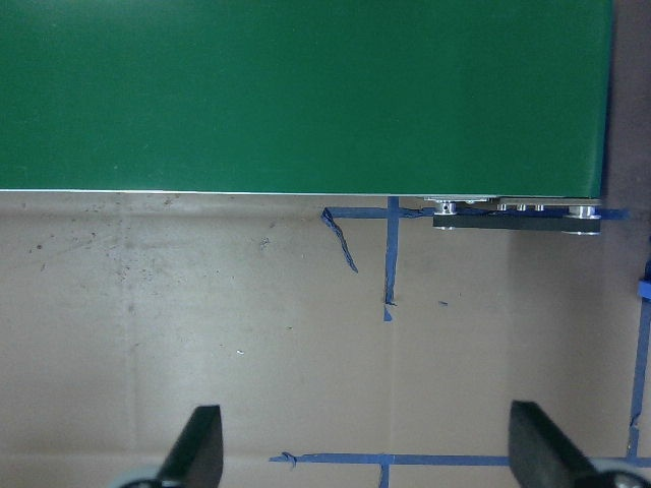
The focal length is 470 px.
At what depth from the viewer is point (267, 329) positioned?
0.45 meters

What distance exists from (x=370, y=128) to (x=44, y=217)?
0.31 m

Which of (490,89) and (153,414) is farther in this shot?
(153,414)

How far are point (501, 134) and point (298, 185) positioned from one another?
0.16m

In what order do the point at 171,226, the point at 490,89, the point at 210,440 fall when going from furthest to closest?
the point at 171,226, the point at 490,89, the point at 210,440

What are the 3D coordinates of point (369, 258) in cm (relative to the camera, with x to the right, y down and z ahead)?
(3.9, 1.4, 43.7)

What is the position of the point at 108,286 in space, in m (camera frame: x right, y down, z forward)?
(-0.207, 0.040, 0.446)

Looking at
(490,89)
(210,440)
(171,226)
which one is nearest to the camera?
(210,440)

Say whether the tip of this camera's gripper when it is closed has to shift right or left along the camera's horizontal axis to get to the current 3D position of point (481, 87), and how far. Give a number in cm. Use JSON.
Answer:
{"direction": "right", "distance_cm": 10.2}

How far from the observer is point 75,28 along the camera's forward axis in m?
0.35

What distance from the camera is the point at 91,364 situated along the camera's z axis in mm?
455

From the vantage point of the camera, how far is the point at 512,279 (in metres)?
0.44

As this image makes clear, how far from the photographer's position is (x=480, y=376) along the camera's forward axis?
447mm

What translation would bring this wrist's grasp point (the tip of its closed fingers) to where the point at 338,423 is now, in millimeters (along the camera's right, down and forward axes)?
(-2, 115, 295)

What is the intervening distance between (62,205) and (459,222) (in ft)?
1.17

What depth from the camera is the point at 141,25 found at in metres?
0.35

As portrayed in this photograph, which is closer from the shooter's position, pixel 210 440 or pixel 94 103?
pixel 210 440

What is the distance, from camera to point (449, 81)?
0.35 metres

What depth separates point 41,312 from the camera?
17.72 inches

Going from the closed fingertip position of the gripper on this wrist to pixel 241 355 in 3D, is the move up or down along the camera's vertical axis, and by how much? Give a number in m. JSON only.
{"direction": "down", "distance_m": 0.048}

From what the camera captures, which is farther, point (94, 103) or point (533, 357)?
point (533, 357)

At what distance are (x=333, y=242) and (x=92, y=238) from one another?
0.23m

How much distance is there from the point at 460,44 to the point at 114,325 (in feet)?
1.28

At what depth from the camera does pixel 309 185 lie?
36.1cm

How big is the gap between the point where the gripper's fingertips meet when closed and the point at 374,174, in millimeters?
228

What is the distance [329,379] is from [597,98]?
12.84 inches

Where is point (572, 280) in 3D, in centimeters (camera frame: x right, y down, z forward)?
(22.5, 3.3, 43.4)
